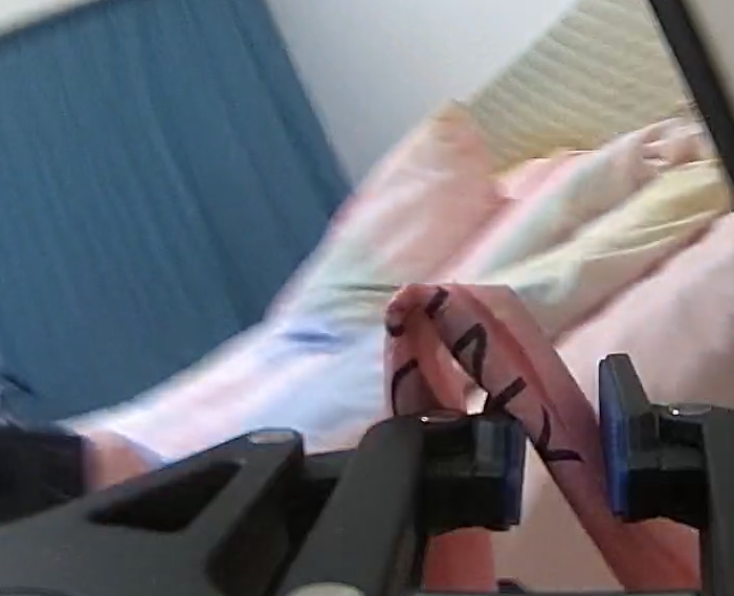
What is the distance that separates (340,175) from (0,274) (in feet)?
4.954

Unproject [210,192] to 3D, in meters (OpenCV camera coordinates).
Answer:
(-0.657, -0.420, 3.190)

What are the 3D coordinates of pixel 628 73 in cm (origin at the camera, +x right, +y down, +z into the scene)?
(54.2, -47.0, 152.4)

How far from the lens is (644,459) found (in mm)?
94

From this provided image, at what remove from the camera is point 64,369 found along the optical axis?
2.917 m

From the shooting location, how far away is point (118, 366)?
2.970 m

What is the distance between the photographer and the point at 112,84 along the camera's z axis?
3187mm

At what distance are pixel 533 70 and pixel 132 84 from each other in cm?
202.9

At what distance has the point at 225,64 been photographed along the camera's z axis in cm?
329.6

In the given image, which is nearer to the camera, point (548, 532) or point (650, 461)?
point (650, 461)

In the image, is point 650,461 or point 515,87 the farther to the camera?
point 515,87

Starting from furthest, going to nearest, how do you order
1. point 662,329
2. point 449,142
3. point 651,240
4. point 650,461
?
point 449,142 > point 651,240 > point 662,329 > point 650,461

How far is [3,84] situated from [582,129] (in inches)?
100.99

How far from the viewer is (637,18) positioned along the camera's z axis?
4.750 feet

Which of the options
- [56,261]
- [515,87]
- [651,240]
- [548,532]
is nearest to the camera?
[548,532]

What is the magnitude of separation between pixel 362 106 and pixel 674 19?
2.540 metres

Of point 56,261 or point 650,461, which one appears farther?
point 56,261

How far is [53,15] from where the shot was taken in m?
3.175

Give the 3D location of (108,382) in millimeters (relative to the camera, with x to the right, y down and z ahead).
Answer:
(-1025, 346, 2945)

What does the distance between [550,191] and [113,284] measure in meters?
2.454

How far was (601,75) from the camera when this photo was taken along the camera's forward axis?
5.276 ft

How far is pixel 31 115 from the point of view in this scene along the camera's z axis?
10.106ft

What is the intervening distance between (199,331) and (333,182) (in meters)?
0.843
